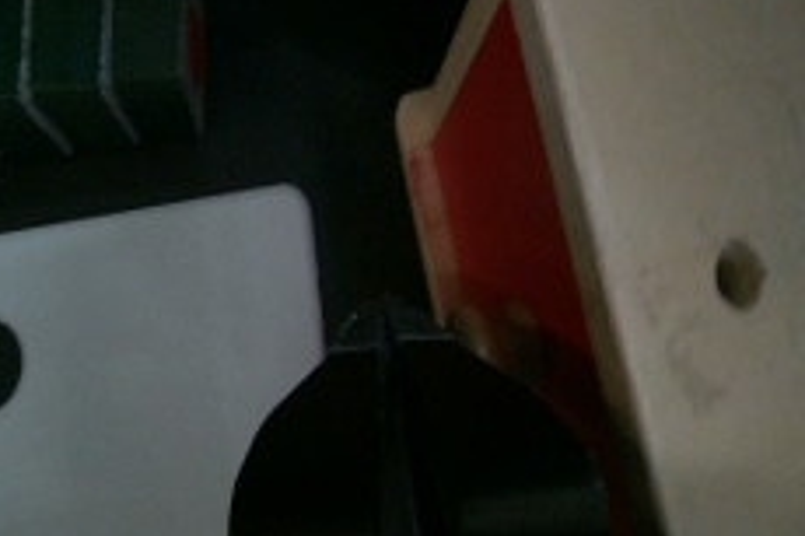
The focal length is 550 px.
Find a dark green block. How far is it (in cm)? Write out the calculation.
Pixel: (155, 82)
Opposite edges: (113, 38), (190, 38)
Span in pixels = 190 - 113 = 77 px
True span ≈ 2.2 cm
Distance = focal length * true span / span in pixels = 550 * 2.2 / 77 = 15.7 cm
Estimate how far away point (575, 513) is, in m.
0.07
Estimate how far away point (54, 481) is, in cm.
16.8
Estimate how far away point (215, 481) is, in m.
0.17
